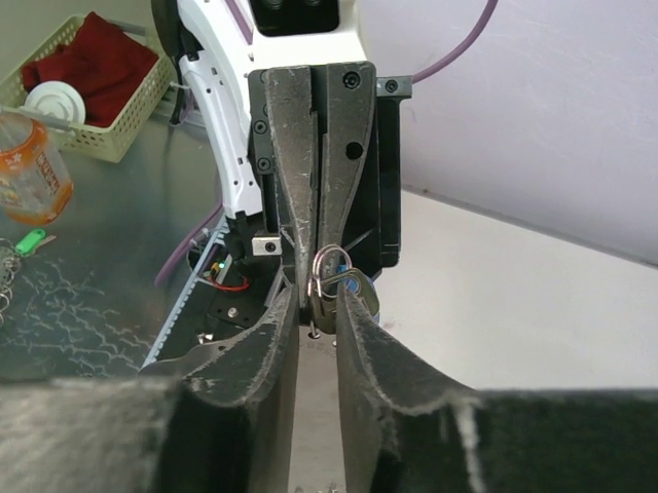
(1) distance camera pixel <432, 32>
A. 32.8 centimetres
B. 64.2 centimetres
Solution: B
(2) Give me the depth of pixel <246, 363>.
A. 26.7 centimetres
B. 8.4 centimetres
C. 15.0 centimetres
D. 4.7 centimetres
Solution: B
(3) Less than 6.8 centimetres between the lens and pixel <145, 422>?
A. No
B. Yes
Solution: B
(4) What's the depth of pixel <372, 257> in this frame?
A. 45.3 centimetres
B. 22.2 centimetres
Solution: B
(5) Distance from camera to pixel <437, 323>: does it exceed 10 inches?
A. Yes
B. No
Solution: A
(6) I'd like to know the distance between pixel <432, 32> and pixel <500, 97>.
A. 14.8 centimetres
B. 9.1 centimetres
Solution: A
